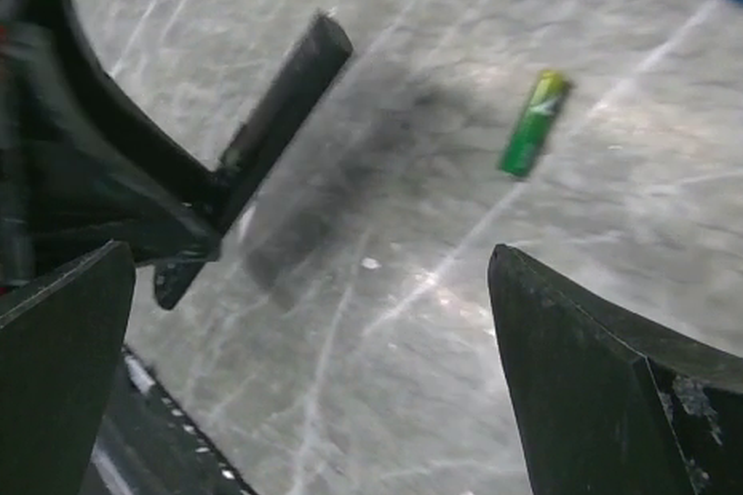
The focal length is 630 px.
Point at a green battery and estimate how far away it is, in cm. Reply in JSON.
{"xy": [531, 122], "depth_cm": 24.4}
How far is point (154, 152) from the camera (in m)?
0.278
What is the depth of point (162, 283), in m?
0.297
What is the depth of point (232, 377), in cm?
33.8
